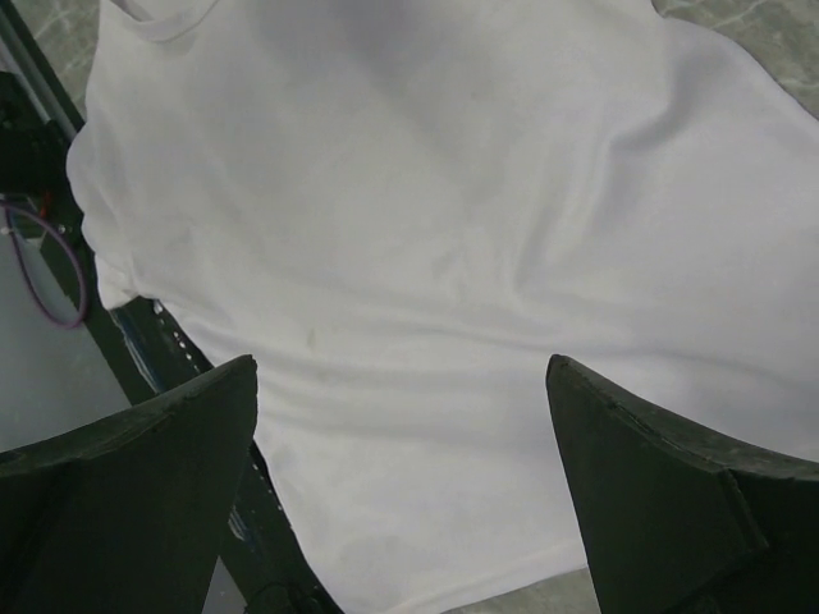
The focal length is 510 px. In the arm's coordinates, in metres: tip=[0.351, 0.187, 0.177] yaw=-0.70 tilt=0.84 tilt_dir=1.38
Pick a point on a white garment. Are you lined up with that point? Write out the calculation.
White garment: pixel (397, 198)
Spot straight below the gripper: (547, 294)
Error right in the image ~ -0.100 m
Error up in the image ~ 0.055 m
Image right, in the arm's axes = (cos(yaw), sin(yaw)) = (cos(-0.70), sin(-0.70)) = (0.765, -0.644)
Image up, in the arm's axes = (-sin(yaw), cos(yaw)) = (0.644, 0.765)
Move = error right * image right + error up * image up = -0.100 * (0.765, -0.644) + 0.055 * (0.644, 0.765) = (-0.041, 0.106) m
New position = tip + move = (0.351, 0.187) + (-0.041, 0.106) = (0.310, 0.293) m
Length of the move = sqrt((-0.041)**2 + 0.106**2) = 0.114 m
Lined up (within 0.02 m)? 0.114 >= 0.02, so no
